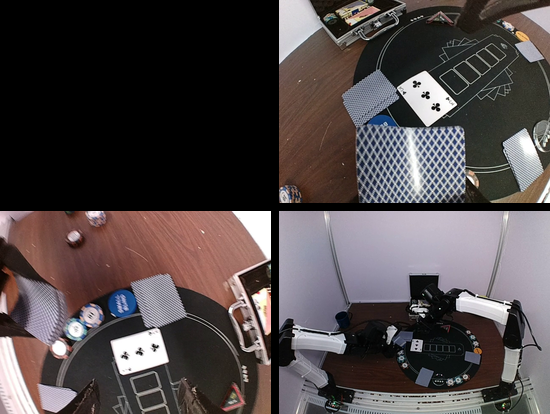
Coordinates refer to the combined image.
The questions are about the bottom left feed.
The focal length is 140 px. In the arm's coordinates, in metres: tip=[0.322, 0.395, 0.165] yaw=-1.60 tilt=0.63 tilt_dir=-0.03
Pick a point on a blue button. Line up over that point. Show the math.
Blue button: pixel (120, 302)
Where the gripper would land: (140, 361)
Gap right in the image ≈ -0.032 m
Gap up in the image ≈ 0.102 m
Image right, in the arm's axes = (cos(yaw), sin(yaw)) = (cos(-1.60), sin(-1.60)) = (-0.029, -1.000)
Image up, in the arm's axes = (-sin(yaw), cos(yaw)) = (1.000, -0.029)
Move = gap right × image right + gap up × image up = -0.032 × (-0.029, -1.000) + 0.102 × (1.000, -0.029) = (0.103, 0.029) m
New position = tip + move = (0.322, 0.395) + (0.103, 0.029) = (0.425, 0.424) m
Length of the move = √(0.103² + 0.029²) = 0.107 m
Lined up before the move (within 0.02 m)? 0.107 ≥ 0.02, so no
